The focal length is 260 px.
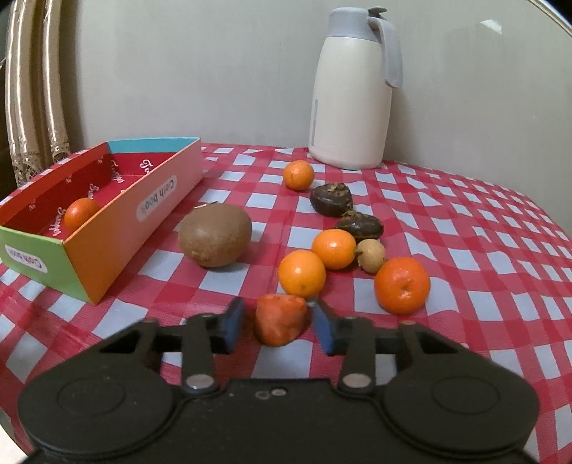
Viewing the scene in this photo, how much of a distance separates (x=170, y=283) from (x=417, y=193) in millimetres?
332

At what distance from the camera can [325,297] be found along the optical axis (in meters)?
0.181

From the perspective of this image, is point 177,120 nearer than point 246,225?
No

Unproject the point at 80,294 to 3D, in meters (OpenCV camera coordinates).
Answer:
(-0.144, 0.038, 0.151)

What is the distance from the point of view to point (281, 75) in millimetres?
441

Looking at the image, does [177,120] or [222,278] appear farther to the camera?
[177,120]

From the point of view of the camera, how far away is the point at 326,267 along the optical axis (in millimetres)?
198

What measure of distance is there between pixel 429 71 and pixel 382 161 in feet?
0.743

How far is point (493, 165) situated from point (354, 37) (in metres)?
0.436

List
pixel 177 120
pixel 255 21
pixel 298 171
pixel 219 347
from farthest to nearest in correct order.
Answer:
pixel 177 120 → pixel 255 21 → pixel 298 171 → pixel 219 347

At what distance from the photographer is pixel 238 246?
188 mm

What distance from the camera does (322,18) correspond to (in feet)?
1.187

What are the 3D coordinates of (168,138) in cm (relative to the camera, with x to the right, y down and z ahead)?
(-14.8, -13.9, 31.4)

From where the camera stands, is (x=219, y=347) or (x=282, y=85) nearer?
(x=219, y=347)

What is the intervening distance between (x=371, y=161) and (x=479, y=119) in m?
0.314

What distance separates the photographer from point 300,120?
0.489 m

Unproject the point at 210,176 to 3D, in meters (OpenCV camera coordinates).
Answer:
(-0.095, -0.091, 0.351)

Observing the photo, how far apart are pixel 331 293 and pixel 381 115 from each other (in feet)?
0.999

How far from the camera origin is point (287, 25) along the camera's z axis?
37.9 cm

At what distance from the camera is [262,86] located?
1.508 ft

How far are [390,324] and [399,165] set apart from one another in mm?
369

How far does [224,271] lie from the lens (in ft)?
0.649

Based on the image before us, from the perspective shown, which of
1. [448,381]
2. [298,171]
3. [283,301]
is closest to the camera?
[448,381]
